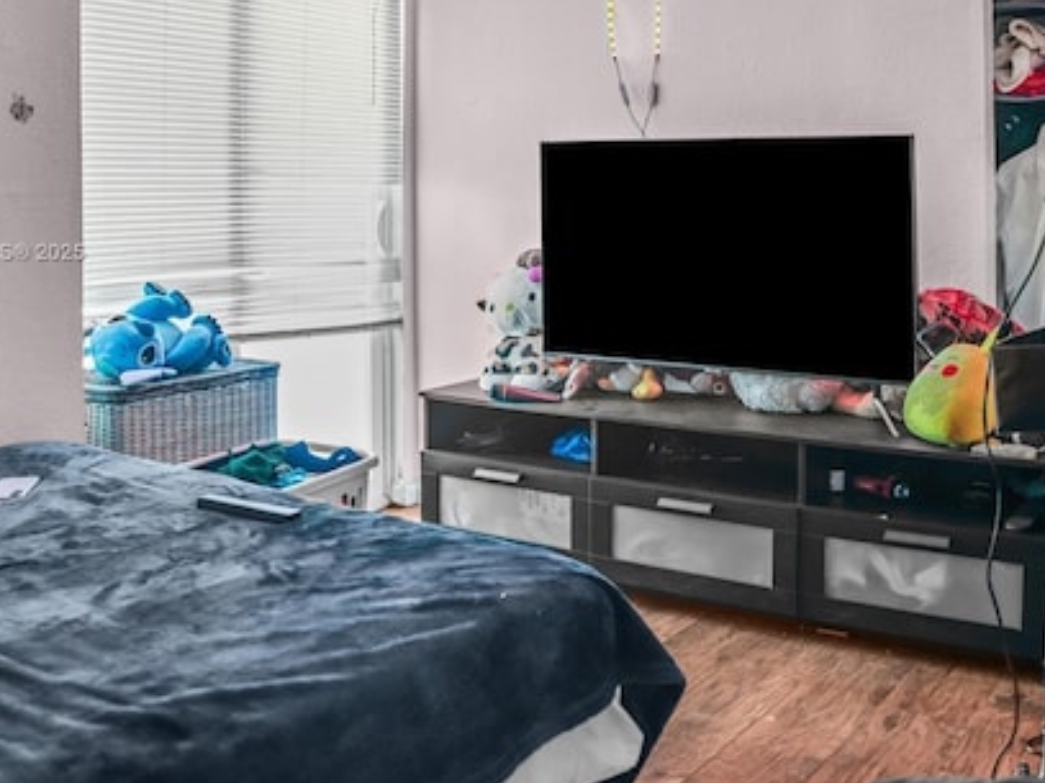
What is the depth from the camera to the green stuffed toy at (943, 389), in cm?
292.0
